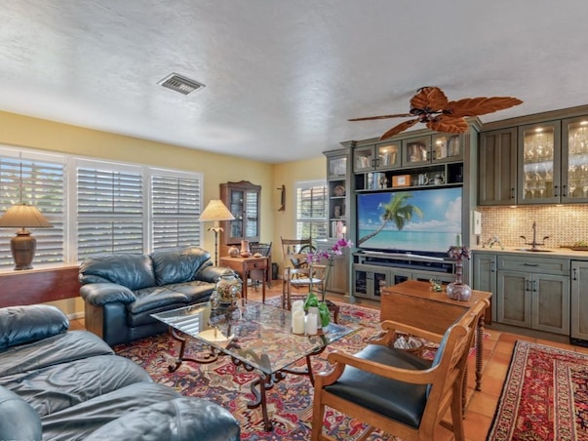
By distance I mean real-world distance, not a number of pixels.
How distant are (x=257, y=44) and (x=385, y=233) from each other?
10.8 ft

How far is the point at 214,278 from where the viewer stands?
398 cm

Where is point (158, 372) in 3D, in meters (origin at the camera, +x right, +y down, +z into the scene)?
(-1.17, 1.31, 2.56)

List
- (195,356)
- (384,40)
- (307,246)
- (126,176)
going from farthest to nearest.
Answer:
(307,246) > (126,176) > (195,356) > (384,40)

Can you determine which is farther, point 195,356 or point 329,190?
point 329,190

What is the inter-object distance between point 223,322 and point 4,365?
134 cm

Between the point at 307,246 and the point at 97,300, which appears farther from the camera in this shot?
the point at 307,246

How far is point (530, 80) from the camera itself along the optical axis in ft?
8.73

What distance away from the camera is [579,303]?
3.14m

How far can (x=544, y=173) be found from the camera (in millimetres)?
3595

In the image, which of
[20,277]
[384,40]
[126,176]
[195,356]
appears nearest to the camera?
[384,40]

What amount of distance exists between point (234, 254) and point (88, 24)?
3.38m

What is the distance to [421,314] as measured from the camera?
2.39 metres

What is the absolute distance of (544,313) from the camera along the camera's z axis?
3.34 m

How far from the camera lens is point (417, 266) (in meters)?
4.20

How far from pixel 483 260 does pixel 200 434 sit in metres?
3.86

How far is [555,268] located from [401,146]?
92.7 inches

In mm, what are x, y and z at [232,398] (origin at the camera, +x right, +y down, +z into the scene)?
(-454, 1321, 2185)

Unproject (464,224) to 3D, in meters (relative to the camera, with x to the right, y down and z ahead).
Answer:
(2.20, 0.06, 3.81)

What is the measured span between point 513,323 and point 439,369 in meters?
3.08

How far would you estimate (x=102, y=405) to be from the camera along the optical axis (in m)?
1.33

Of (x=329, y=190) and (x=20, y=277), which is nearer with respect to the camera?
(x=20, y=277)

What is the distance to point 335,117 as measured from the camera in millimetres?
3682
